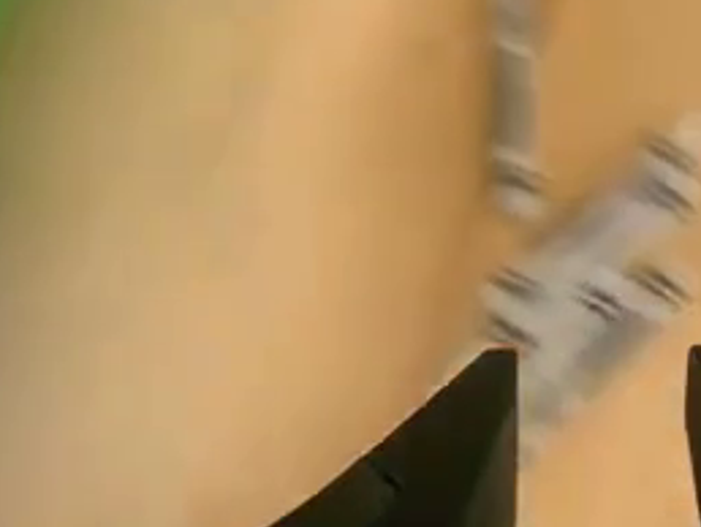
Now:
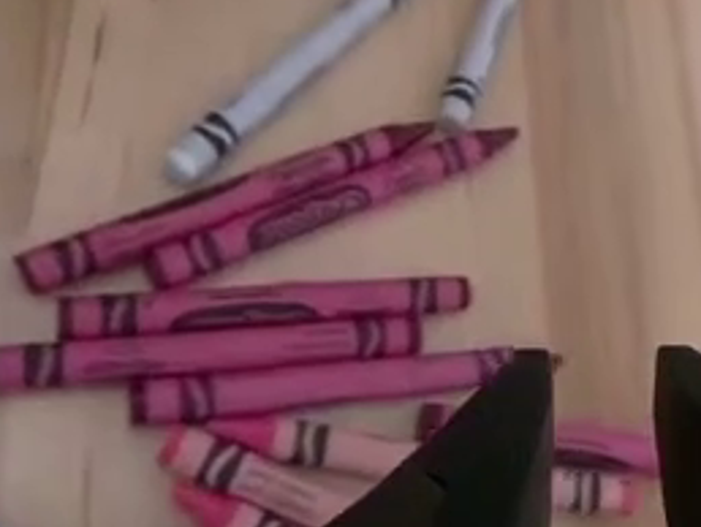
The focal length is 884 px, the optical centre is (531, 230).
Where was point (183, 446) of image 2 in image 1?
out of view
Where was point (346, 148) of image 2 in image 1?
out of view
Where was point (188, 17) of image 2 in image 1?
out of view
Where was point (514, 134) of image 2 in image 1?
out of view
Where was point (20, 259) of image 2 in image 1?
out of view
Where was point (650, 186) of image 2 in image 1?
out of view
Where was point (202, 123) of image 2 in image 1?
out of view
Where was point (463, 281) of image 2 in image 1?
out of view
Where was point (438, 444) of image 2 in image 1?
on the gripper
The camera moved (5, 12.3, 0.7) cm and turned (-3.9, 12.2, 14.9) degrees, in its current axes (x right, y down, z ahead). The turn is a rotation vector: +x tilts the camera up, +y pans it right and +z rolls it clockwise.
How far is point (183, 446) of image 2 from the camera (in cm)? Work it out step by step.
Same point in image 1: out of view, so can't triangulate
Depth ≈ 16.2 cm
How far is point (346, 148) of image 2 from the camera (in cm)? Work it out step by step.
Same point in image 1: out of view, so can't triangulate
Depth ≈ 19.6 cm
